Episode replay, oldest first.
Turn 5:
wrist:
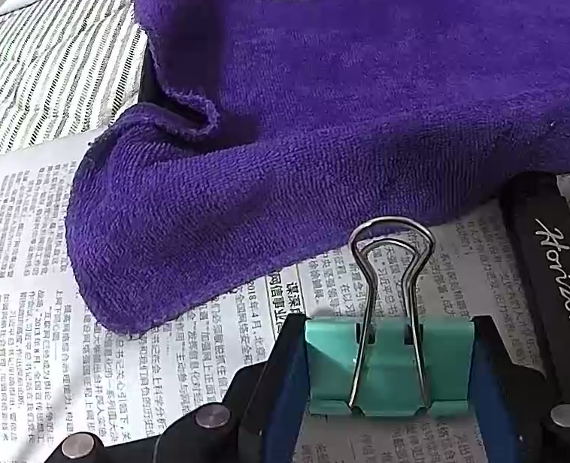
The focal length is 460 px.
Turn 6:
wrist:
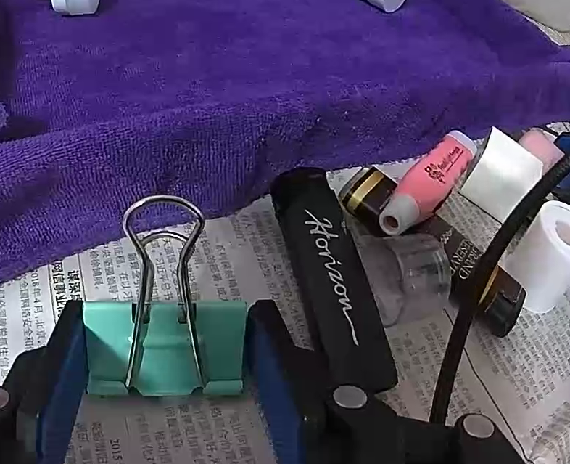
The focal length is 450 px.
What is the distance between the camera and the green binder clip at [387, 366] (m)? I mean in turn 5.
Close to 0.106 m.

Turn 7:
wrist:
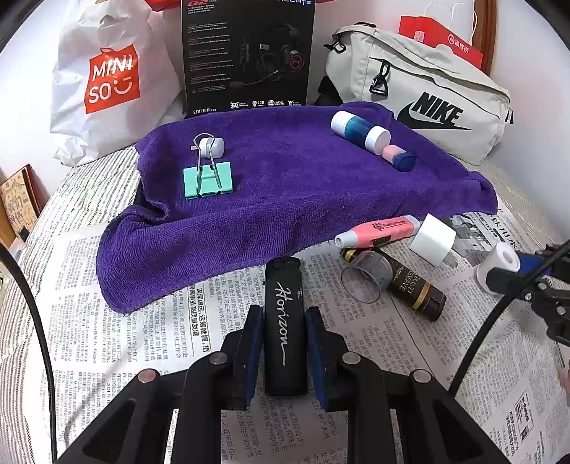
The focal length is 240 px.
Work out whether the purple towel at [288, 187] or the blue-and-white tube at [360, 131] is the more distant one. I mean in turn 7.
The blue-and-white tube sits farther back.

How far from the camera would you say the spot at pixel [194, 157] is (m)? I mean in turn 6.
Looks like 0.129 m.

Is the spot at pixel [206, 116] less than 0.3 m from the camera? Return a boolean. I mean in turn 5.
True

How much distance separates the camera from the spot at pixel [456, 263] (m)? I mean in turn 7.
Around 0.157 m.

